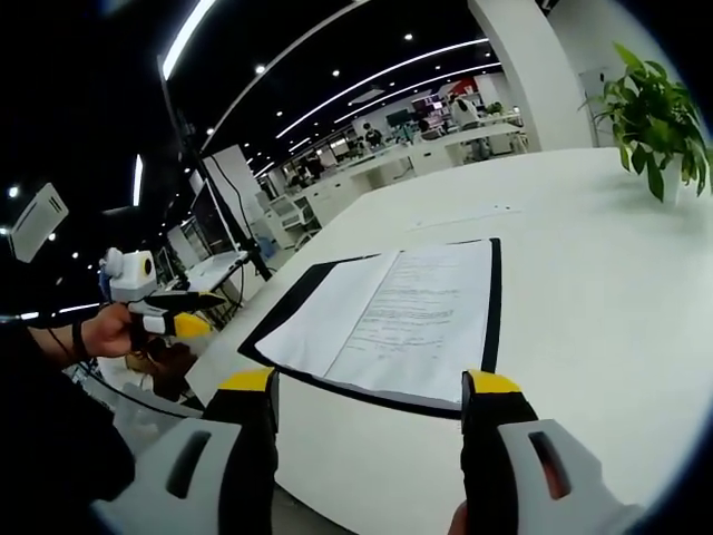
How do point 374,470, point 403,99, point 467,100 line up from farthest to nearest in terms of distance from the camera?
point 403,99 > point 467,100 > point 374,470

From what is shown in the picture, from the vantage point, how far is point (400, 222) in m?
0.648

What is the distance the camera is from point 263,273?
811 mm

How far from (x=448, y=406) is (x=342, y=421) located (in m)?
0.119

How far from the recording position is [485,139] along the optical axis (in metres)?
3.571

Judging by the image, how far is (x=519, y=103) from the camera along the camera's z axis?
1.739m

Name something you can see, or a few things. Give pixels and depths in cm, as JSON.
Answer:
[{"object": "folder", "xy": [491, 300], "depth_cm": 27.5}]

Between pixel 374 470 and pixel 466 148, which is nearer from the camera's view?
pixel 374 470

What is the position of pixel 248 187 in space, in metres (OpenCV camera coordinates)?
(-2.361, -1.739, 4.158)

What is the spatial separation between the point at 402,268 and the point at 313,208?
2858 millimetres

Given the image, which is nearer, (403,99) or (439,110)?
(439,110)

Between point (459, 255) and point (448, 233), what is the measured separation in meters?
0.112

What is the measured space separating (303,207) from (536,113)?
128.24 inches

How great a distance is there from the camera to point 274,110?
3.813 meters

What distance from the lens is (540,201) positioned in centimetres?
41.4

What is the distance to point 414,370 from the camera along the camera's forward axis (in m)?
0.232

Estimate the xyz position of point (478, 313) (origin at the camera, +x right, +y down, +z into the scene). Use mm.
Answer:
(136, 49, 258)

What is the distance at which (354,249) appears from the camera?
62.9 centimetres
